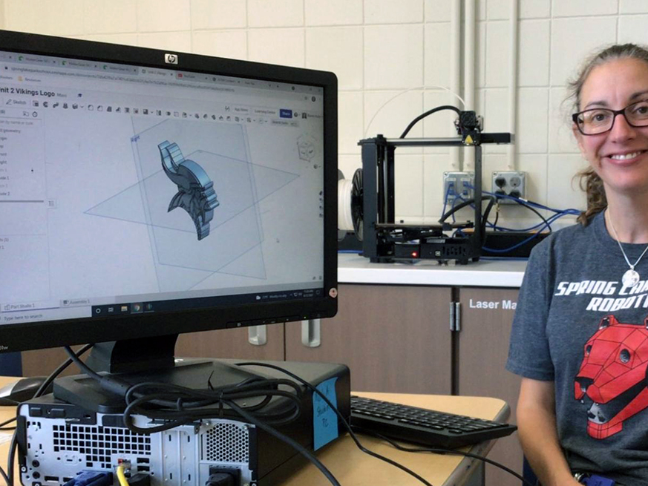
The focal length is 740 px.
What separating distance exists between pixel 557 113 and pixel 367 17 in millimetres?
741

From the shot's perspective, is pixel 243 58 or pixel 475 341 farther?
pixel 243 58

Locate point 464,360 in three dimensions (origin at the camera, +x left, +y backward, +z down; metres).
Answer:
(-0.37, -1.94, 0.31)

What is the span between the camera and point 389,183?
220 cm

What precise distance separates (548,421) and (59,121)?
920 mm

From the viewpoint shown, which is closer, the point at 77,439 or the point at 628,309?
the point at 77,439

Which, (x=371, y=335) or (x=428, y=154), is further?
(x=428, y=154)

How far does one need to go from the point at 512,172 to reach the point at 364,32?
719 mm

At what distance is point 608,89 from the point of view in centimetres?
119

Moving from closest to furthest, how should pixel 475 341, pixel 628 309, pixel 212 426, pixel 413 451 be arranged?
pixel 212 426
pixel 413 451
pixel 628 309
pixel 475 341

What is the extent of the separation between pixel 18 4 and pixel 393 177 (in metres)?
1.77

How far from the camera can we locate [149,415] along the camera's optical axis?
70cm

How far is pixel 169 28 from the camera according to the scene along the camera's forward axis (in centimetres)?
281

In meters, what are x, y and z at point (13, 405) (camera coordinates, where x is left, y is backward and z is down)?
(0.46, -1.13, 0.24)

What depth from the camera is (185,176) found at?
32.8 inches

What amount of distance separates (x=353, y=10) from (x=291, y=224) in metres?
1.87

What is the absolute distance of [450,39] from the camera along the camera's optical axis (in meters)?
2.48

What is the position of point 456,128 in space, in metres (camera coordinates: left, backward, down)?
(-0.42, -2.30, -0.36)

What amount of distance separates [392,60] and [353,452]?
6.30ft

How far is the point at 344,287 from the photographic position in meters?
2.01

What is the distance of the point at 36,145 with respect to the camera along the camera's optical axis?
748 mm

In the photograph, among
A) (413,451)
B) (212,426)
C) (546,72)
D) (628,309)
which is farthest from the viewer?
(546,72)

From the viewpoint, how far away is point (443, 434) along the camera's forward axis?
0.88m
